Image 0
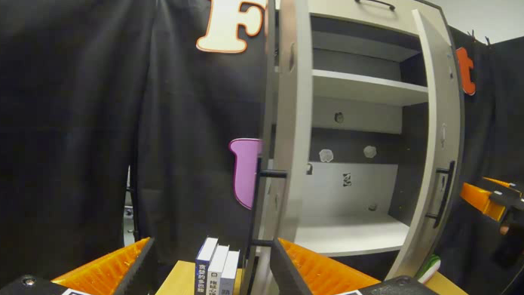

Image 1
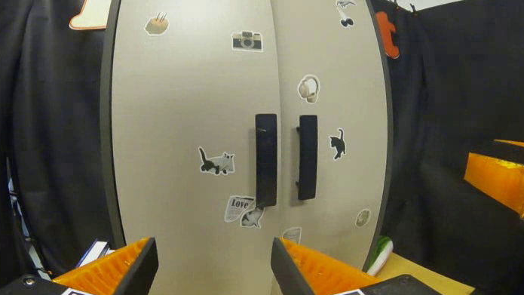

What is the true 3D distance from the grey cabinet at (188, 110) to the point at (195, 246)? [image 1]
9.2 inches.
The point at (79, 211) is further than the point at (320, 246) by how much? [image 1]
5.3 inches.
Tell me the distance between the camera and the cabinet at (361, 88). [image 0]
22.0 inches.
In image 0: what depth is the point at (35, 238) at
11.5 inches.
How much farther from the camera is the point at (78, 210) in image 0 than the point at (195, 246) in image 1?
3.9 inches.
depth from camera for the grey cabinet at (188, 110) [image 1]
12.2 inches.
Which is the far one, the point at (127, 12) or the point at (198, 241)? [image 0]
The point at (198, 241).
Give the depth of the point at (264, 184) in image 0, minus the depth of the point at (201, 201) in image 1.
5.2 inches.
